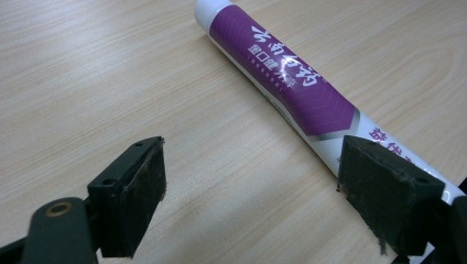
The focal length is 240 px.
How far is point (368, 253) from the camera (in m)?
0.116
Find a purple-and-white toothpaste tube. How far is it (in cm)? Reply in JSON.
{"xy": [323, 117], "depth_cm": 12.8}
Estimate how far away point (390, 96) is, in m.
0.167
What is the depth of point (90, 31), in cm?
19.0
